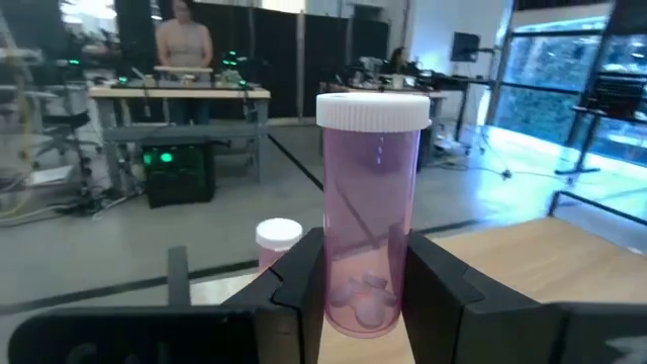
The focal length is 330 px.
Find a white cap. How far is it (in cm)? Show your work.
Position in the image: (354, 111)
Opposite edges: (316, 112), (428, 112)
Size in pixels = 428 − 316 = 112 px
True size ≈ 2.5 cm
Depth = focal length × true size / size in pixels = 330 × 2.5 / 112 = 7.4 cm
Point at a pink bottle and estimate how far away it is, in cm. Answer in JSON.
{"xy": [371, 122], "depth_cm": 6.9}
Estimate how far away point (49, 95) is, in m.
2.73
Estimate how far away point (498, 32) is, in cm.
452.7
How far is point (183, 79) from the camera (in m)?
2.62
